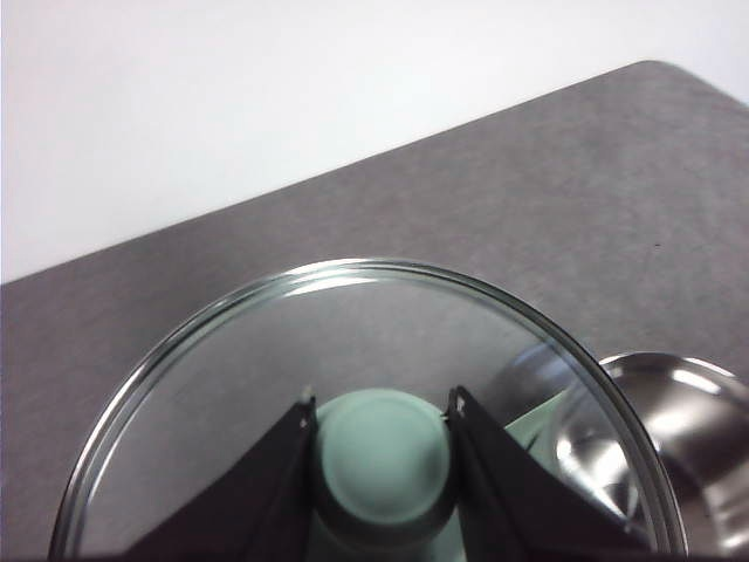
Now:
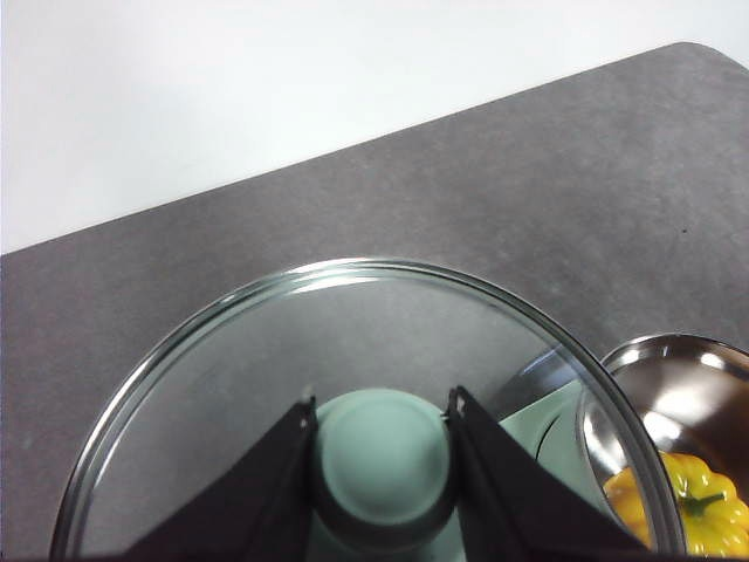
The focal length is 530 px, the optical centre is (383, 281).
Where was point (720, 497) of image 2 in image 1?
moved
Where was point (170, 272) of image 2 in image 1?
[142, 306]
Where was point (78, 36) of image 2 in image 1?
[42, 76]
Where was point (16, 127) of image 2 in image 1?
out of view
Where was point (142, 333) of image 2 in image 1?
[114, 370]
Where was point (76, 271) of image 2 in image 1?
[47, 309]
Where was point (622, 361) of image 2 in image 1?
hidden
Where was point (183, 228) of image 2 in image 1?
[156, 261]
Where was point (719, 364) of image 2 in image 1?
[691, 379]
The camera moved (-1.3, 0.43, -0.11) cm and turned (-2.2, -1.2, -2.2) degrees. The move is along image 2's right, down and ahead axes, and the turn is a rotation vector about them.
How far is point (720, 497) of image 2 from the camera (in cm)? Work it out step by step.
Same point in image 1: it moved, so can't triangulate
Depth by eye ≈ 32.5 cm
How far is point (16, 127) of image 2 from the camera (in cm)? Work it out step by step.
Same point in image 1: out of view, so can't triangulate
Depth by eye ≈ 43.0 cm
